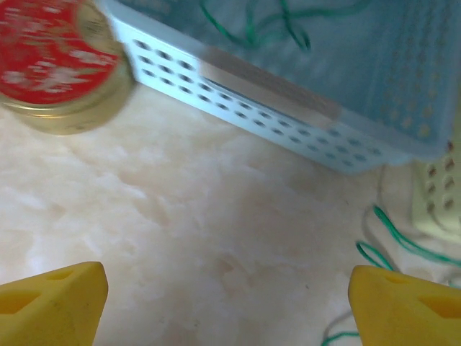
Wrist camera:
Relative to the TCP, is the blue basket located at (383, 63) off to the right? Yes
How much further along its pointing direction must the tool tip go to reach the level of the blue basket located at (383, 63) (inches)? 8.5 in
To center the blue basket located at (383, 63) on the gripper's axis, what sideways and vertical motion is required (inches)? Right 5.7 in; up 2.0 in
